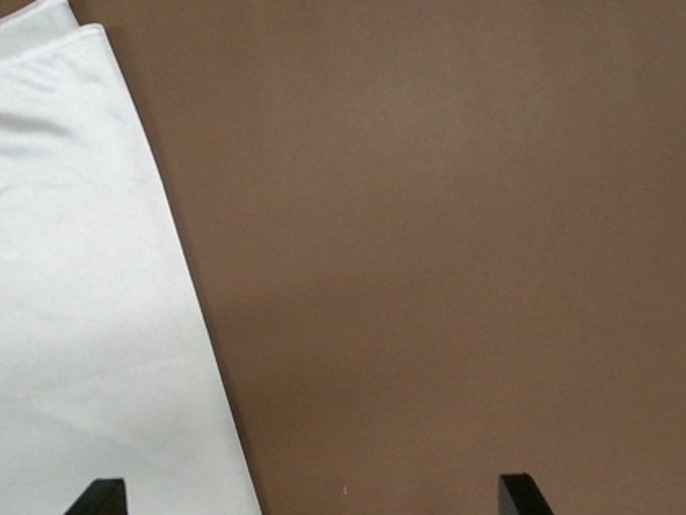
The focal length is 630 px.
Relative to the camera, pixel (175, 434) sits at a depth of 671 mm.
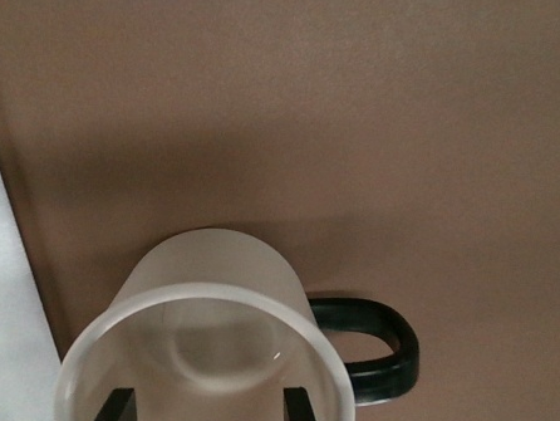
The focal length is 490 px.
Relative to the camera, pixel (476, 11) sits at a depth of 212 mm.
